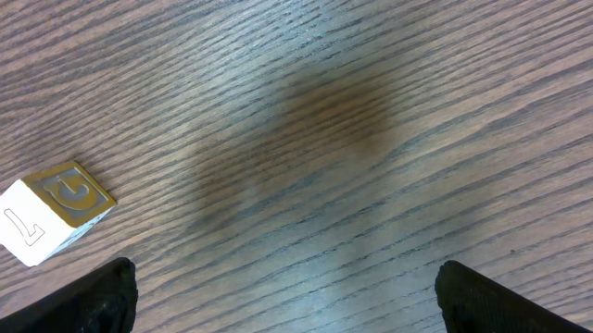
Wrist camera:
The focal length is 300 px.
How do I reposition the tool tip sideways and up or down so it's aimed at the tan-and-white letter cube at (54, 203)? 0.099 metres to the left, 0.005 metres up.
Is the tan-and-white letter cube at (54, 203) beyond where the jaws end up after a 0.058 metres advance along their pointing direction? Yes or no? No.
